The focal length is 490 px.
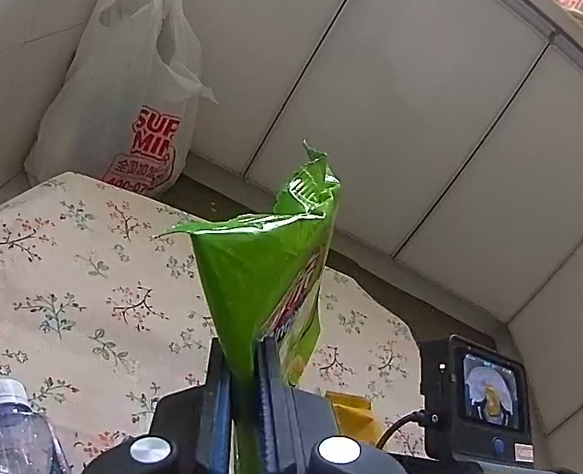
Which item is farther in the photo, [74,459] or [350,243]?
[350,243]

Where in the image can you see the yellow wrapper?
[349, 412]

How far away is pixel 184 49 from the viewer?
84.5 cm

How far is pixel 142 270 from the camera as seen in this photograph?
45.3cm

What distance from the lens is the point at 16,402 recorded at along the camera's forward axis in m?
0.24

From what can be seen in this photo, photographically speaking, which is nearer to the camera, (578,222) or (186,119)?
(186,119)

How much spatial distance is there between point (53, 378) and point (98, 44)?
2.070 feet

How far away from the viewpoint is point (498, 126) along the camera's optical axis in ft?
3.26

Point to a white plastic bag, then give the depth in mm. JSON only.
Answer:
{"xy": [133, 80], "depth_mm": 773}

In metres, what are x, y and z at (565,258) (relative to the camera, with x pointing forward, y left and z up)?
(1.148, -0.719, -0.055)

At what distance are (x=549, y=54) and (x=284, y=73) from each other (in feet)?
1.89

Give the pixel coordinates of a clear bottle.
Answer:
(9,432)

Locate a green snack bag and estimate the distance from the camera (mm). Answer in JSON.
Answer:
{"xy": [265, 264], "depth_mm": 105}

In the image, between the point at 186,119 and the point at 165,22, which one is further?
the point at 186,119

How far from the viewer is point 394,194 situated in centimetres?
110.0

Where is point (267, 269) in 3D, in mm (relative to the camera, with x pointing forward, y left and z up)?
(105, 5, -7)

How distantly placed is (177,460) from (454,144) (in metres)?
1.05

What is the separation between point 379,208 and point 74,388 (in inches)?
35.30

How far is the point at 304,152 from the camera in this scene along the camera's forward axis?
106.3cm

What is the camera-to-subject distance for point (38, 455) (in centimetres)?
22.5

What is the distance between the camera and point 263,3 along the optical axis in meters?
0.89
